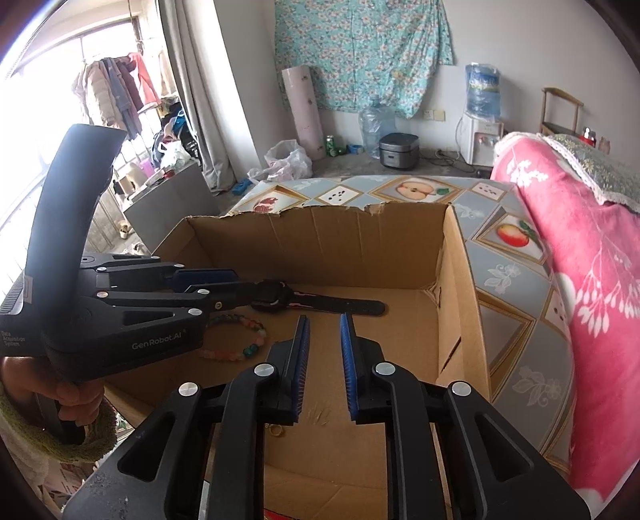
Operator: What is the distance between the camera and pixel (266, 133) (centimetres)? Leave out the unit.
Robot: 158.0
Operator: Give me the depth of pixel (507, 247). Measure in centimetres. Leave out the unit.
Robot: 27.1
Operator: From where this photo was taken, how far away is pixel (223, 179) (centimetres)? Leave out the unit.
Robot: 166.2
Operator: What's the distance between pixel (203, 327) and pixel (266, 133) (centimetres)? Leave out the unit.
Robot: 181.4
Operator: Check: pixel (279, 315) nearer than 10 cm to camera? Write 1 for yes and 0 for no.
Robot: 0
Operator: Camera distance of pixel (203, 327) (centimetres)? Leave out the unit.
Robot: 10.2
